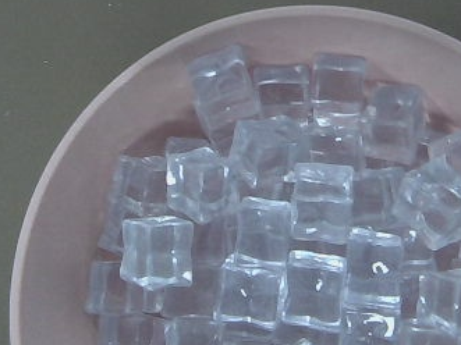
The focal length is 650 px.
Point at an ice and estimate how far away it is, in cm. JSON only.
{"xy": [158, 241], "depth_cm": 24.6}
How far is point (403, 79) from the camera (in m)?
0.252
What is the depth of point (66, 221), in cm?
24.1
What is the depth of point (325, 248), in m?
0.244
